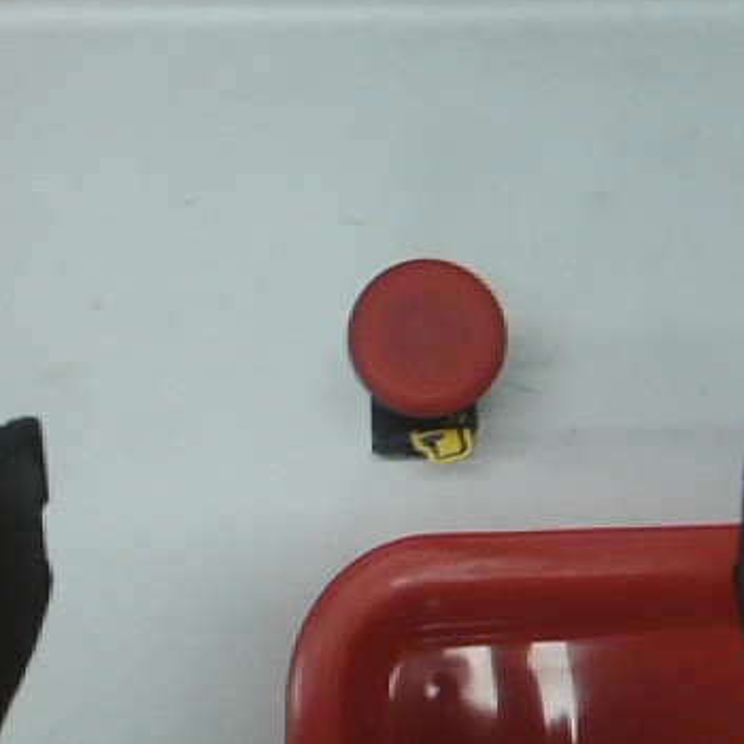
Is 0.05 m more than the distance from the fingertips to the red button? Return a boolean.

False

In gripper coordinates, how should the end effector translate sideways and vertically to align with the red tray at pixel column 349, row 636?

0.008 m left, 0.104 m down

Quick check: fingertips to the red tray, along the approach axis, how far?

About 0.108 m

